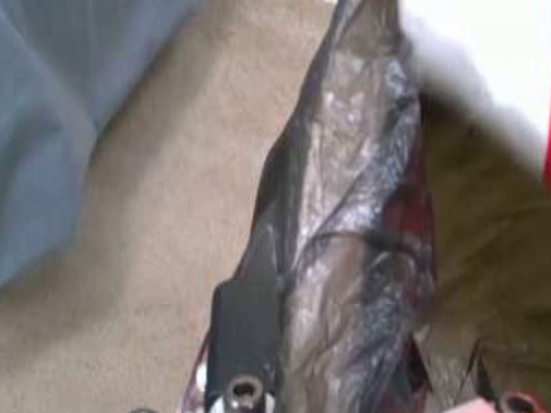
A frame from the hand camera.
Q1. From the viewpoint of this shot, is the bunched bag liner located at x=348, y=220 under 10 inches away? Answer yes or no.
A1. yes

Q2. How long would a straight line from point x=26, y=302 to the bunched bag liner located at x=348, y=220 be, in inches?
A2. 19 inches

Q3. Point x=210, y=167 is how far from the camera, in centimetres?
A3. 69 centimetres

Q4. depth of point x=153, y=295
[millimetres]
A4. 557 millimetres

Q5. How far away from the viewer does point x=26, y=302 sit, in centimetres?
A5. 51 centimetres

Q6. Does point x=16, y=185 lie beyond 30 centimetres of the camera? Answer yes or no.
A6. yes

